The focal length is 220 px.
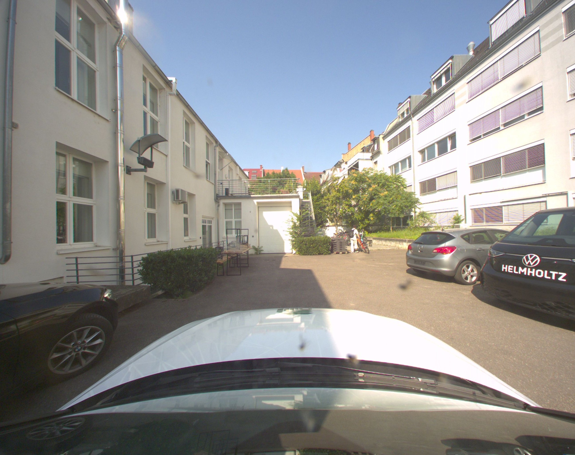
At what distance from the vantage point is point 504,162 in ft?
44.5

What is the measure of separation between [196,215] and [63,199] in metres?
6.57

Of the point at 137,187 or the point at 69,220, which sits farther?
the point at 137,187

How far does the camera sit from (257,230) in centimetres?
1515

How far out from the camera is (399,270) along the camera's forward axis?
25.3 ft

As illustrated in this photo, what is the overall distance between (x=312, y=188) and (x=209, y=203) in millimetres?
14920

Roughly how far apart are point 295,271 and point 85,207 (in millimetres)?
6623

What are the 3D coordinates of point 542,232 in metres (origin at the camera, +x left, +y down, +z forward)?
(-4.44, 0.11, 3.80)

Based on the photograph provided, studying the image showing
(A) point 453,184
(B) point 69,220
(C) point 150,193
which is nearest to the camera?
(B) point 69,220

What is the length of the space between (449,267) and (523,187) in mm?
12047

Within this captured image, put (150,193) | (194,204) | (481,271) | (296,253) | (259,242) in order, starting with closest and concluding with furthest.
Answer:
1. (481,271)
2. (150,193)
3. (194,204)
4. (296,253)
5. (259,242)

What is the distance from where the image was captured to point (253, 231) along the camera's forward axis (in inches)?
588

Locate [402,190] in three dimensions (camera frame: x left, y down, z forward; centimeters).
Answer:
(-1071, -345, 2075)

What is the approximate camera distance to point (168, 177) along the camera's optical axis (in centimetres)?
893

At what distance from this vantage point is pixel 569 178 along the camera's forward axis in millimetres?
10568

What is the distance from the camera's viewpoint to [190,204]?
1171 cm

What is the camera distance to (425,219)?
18.4 metres

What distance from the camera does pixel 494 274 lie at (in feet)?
12.9

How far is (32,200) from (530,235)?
9655mm

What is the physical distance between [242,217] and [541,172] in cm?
1756

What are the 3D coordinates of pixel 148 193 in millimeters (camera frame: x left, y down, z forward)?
(5897, -1318, 8866)

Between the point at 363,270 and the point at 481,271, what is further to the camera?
the point at 363,270
